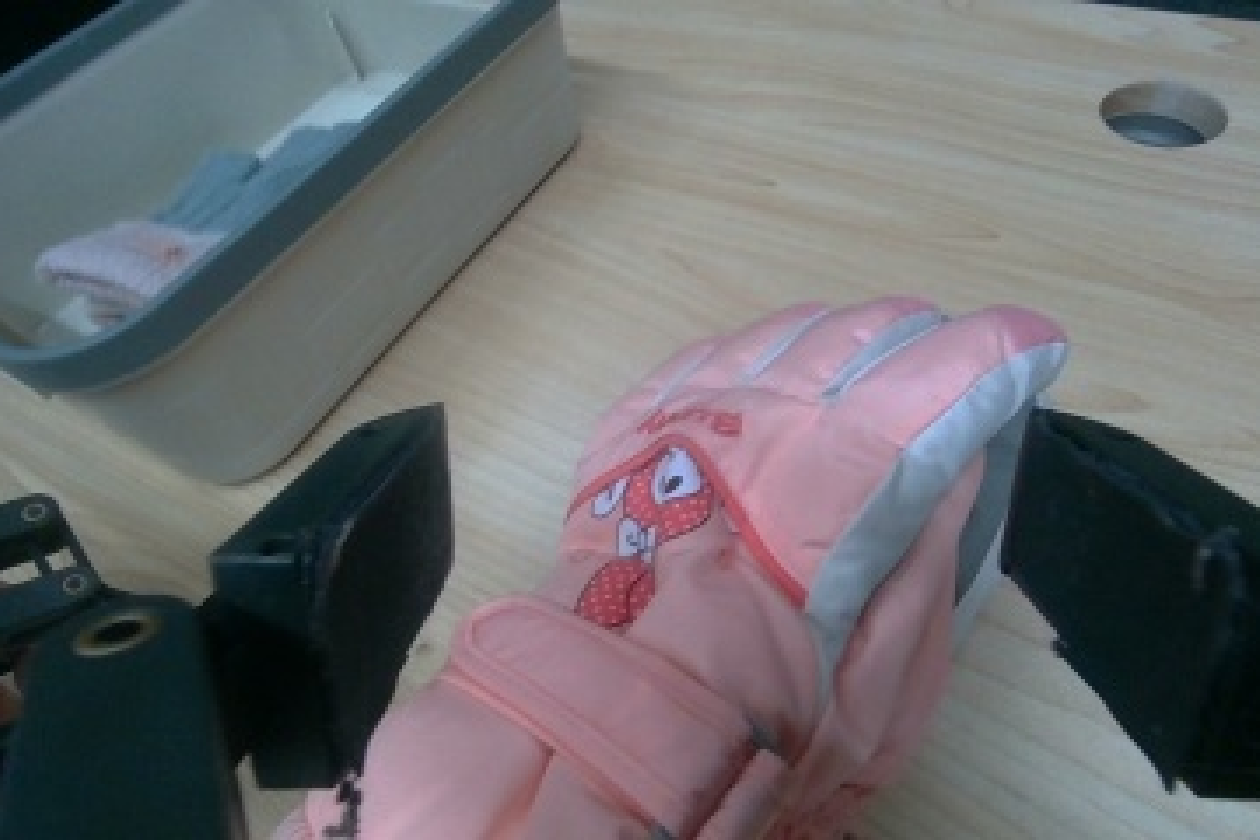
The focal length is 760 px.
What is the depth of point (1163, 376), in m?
0.260
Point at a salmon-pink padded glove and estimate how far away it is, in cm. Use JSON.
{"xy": [694, 694], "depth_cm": 13.0}
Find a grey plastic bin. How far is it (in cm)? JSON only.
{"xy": [176, 78], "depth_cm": 37.4}
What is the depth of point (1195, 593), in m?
0.067
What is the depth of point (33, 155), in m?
0.334
